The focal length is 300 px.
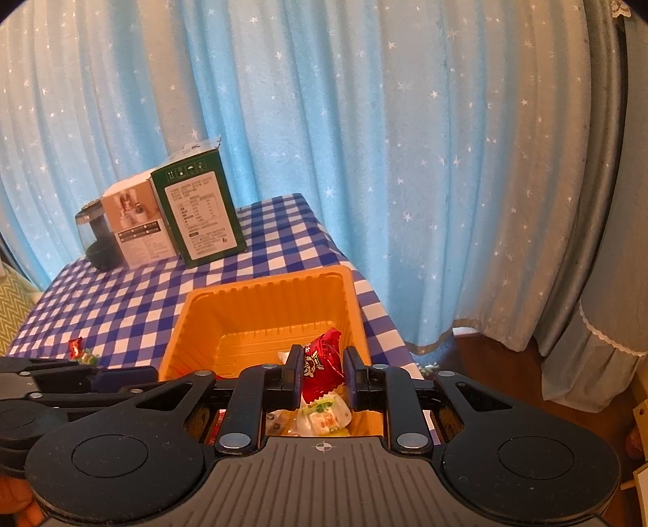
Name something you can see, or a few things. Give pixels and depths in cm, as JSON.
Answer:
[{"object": "red packet", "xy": [324, 357], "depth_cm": 13.5}]

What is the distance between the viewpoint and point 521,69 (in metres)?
0.563

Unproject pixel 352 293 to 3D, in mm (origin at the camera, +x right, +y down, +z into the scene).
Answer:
(32, 13, 330)

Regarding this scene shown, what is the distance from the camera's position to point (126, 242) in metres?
0.569

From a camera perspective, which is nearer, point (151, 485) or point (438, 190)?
point (151, 485)

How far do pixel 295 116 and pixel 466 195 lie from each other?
1.750ft

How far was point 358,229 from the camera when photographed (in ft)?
2.960

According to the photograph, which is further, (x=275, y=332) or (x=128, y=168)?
(x=128, y=168)

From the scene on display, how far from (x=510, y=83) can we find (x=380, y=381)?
92.7cm

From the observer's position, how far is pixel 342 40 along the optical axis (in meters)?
0.570

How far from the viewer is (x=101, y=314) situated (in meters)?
0.471

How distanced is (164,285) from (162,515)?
0.552 meters

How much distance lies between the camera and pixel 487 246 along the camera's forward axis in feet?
3.142

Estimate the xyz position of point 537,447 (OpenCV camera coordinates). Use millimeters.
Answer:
(47, 36, 46)

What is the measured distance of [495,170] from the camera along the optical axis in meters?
0.773

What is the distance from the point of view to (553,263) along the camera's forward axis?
81.6 cm

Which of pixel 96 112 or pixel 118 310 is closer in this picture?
pixel 118 310

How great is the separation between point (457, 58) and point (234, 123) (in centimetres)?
62.2
